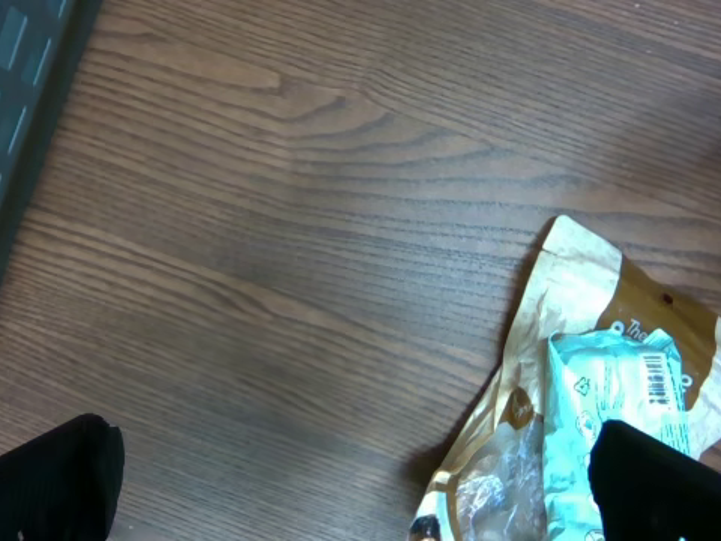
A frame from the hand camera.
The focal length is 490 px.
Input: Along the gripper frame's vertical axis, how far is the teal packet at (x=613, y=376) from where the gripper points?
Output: 7.9 centimeters down.
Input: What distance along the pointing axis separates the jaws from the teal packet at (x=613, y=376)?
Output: Roughly 12.1 centimeters.
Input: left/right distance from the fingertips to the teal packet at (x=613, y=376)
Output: 13.1 centimeters to the right.
